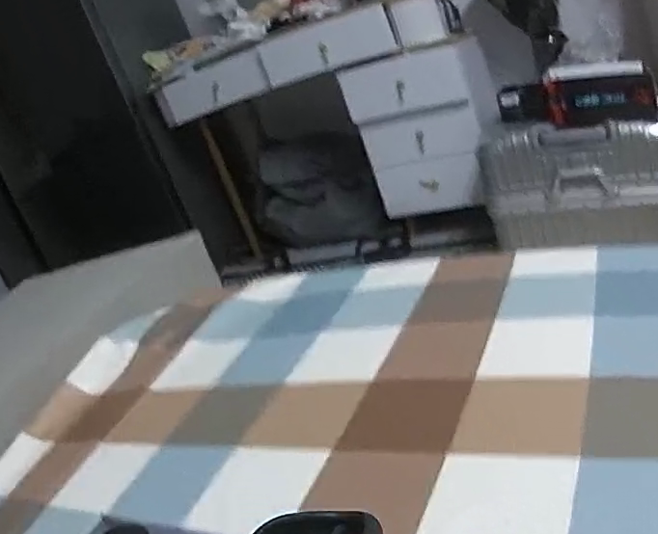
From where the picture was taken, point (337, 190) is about 1.96 m away.
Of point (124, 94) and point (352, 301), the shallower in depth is point (352, 301).
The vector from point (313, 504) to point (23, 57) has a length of 2.23 m.
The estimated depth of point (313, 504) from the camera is 0.26 m.
